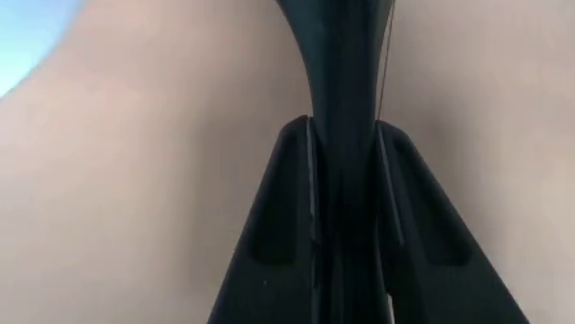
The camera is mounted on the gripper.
[INFO] lens-to-spot at pixel (162, 94) distance (centimetres): 18
[INFO] real distance the spot at pixel (451, 24) to the spot at pixel (128, 212) (centimetres): 15
[INFO] range the spot at pixel (162, 94) to the spot at pixel (480, 169) (centimetres): 13
